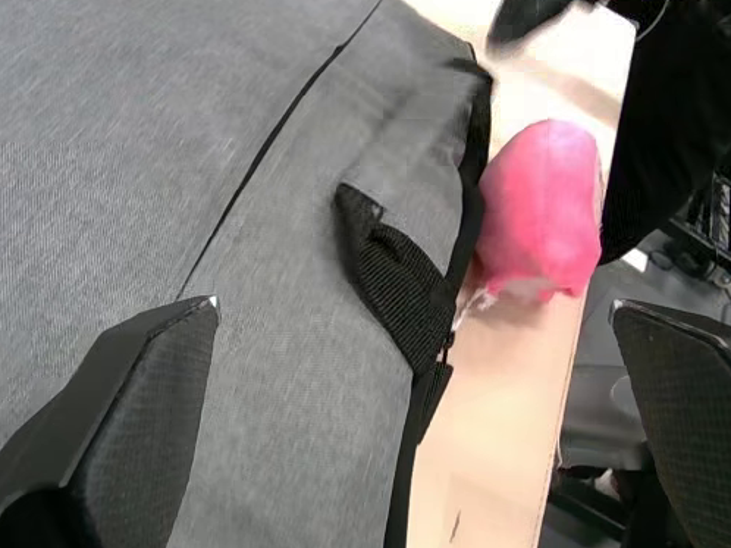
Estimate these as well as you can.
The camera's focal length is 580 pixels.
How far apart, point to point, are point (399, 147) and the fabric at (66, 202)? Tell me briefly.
Around 147 mm.
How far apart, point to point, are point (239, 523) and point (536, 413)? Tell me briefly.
Around 128 mm.
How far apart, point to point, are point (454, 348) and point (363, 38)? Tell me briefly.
Around 190 mm.
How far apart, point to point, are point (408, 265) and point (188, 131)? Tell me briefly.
Around 104 mm.
